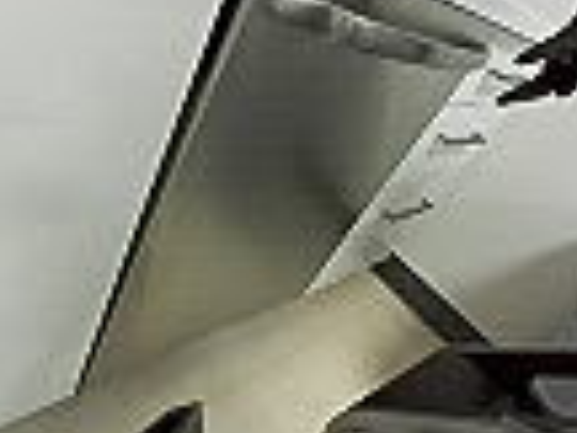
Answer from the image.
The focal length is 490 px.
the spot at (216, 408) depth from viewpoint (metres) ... 1.008
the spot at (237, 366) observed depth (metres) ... 1.119
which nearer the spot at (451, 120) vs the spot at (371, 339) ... spot at (451, 120)
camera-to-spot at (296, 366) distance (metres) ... 1.203
